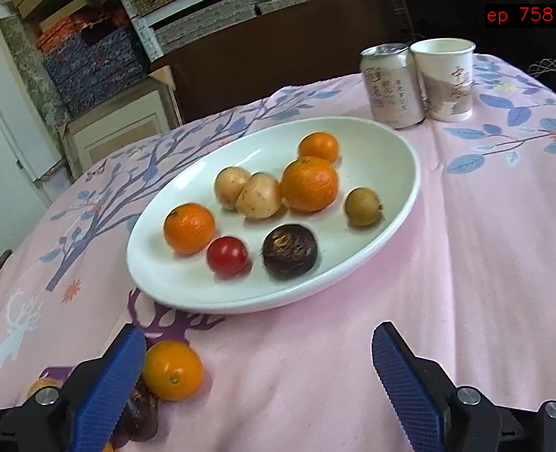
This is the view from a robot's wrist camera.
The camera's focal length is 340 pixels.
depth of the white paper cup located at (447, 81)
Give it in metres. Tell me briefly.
0.298 meters, roughly.

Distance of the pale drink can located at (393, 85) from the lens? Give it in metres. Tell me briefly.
0.324 meters or so.

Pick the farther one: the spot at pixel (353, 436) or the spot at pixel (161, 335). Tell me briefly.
Looks like the spot at pixel (161, 335).

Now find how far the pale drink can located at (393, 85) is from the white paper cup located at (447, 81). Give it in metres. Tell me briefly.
Roughly 0.061 meters.

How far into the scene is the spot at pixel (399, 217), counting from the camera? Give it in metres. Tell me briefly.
0.193 meters.

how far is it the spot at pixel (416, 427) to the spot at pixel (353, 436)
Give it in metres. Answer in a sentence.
My estimate is 0.078 meters.

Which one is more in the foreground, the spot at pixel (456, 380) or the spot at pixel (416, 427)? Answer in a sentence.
The spot at pixel (416, 427) is nearer.

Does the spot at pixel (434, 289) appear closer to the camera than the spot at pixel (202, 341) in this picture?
yes

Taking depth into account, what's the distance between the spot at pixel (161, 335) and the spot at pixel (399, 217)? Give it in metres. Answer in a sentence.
That's roughly 0.183 meters.

